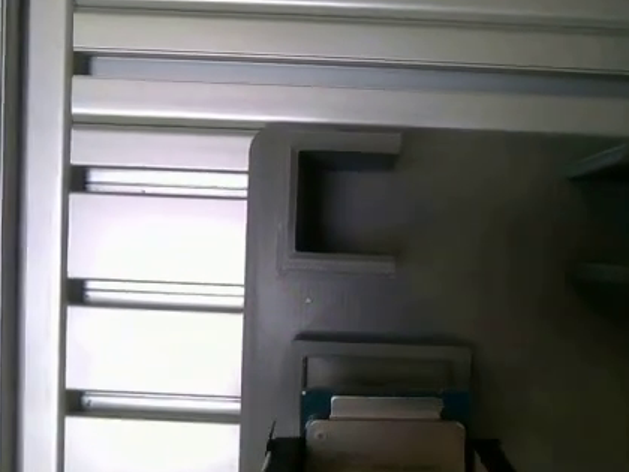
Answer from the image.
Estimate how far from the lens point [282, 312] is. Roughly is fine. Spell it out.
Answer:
twenty centimetres
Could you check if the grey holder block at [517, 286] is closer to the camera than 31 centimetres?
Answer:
yes
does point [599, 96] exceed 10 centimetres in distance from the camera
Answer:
yes
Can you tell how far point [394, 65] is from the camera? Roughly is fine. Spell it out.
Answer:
twenty-one centimetres
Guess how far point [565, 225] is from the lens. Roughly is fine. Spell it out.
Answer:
twenty centimetres
